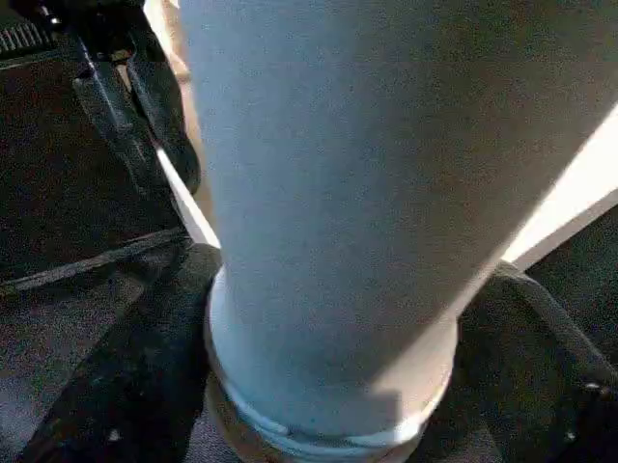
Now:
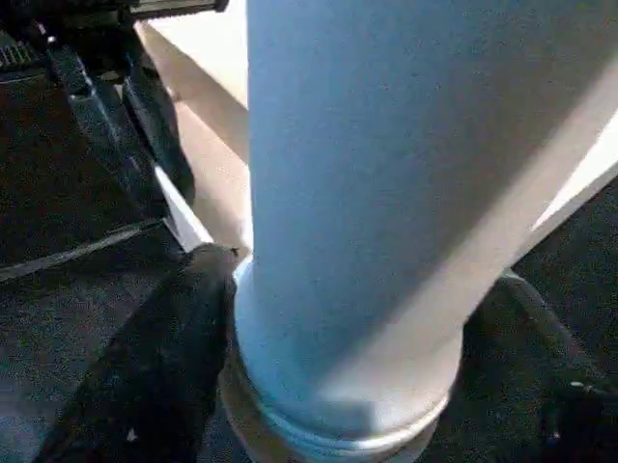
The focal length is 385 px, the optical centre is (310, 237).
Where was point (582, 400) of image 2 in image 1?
on the gripper
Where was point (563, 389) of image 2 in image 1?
on the gripper
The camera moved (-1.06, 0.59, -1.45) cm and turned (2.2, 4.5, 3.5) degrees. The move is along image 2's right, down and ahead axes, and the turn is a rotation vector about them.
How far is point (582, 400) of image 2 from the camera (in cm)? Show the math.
Same point in image 1: it moves with the camera, so can't triangulate
Depth ≈ 5.9 cm
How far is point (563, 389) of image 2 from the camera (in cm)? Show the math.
Same point in image 1: it moves with the camera, so can't triangulate
Depth ≈ 6.2 cm
